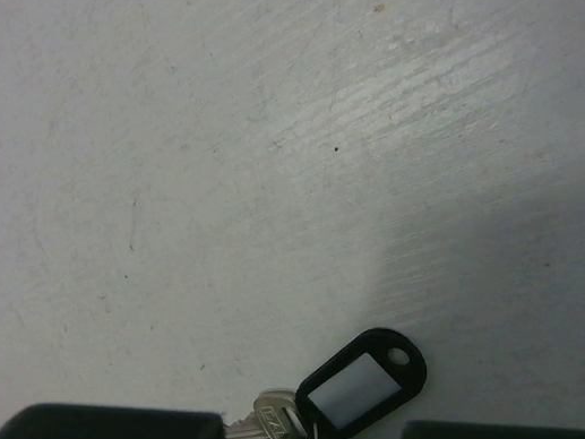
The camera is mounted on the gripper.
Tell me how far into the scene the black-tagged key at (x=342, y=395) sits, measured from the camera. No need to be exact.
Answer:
127 millimeters
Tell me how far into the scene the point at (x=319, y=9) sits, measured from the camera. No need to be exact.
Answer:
96 millimeters
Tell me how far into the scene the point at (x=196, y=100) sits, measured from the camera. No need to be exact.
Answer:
123 millimeters
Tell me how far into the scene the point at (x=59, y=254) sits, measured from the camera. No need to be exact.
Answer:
193 millimeters
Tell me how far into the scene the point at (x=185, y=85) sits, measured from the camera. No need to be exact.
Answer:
123 millimeters
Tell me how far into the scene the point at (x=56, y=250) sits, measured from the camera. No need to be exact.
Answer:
194 millimeters
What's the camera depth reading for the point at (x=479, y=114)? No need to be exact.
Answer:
88 millimeters
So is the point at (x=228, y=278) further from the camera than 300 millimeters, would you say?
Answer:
No
